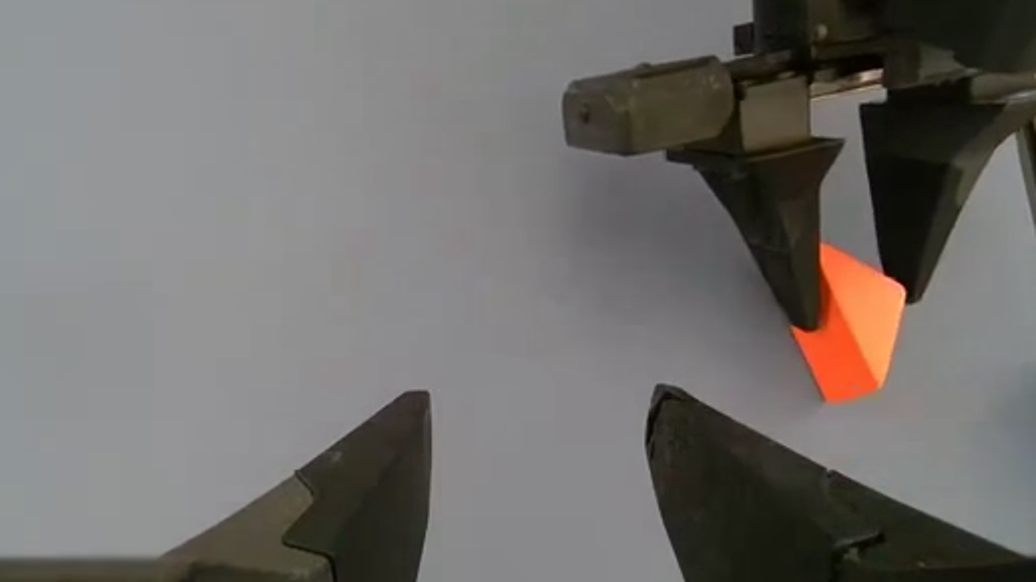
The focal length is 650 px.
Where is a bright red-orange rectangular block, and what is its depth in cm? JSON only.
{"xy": [846, 350], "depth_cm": 22.2}
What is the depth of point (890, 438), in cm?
23.7
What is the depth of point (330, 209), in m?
0.242
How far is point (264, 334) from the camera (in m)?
0.224
